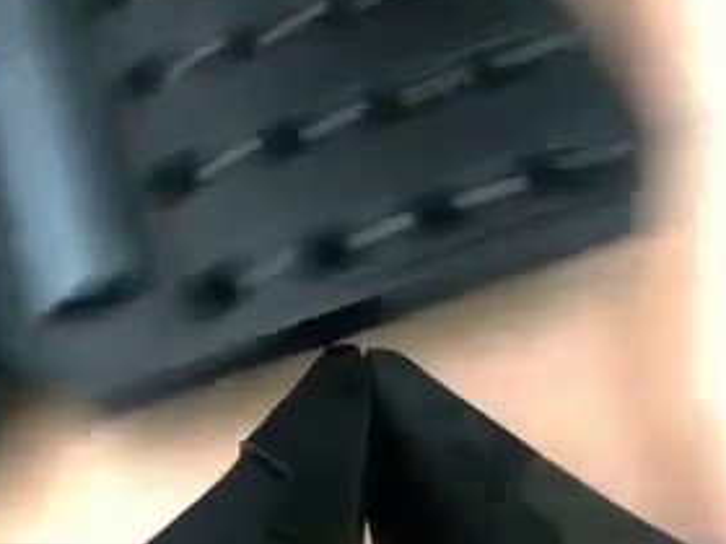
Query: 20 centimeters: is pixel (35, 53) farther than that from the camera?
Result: No
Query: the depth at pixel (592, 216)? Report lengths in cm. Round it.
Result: 12 centimeters
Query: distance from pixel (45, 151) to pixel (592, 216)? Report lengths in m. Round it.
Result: 0.08 meters
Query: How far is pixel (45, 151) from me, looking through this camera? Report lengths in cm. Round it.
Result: 12 centimeters
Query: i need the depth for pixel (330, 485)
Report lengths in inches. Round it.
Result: 3 inches
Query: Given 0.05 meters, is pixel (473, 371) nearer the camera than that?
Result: No
